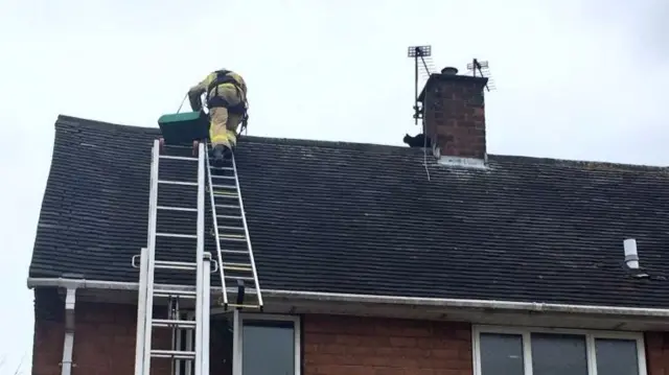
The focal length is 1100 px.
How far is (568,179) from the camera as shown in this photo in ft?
44.7

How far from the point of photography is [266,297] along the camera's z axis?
369 inches

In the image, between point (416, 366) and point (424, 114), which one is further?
point (424, 114)

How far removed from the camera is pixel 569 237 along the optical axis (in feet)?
39.1

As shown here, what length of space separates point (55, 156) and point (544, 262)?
17.4ft

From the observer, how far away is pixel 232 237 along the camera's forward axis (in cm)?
1003

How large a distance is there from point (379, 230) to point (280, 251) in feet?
4.39

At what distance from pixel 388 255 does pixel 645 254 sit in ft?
9.55

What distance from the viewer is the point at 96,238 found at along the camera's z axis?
10.3m

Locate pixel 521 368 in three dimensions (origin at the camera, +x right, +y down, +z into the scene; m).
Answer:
(1.73, 1.68, 10.17)

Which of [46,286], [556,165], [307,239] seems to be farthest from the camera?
[556,165]

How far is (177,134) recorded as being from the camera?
12625 millimetres

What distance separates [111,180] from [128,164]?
53 cm

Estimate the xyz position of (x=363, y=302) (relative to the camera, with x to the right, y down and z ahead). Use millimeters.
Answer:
(254, 1014, 9672)

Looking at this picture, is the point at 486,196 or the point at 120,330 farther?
the point at 486,196

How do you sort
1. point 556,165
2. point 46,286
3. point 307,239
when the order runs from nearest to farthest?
1. point 46,286
2. point 307,239
3. point 556,165

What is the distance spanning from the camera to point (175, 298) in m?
8.97

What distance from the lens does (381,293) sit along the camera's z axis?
9.94 m

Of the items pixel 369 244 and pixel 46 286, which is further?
pixel 369 244

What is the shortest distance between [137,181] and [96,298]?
249 cm

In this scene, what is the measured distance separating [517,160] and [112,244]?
5.87m

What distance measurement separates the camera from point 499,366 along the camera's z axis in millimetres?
10172

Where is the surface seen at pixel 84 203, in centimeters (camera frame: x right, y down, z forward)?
(-250, 16, 1094)
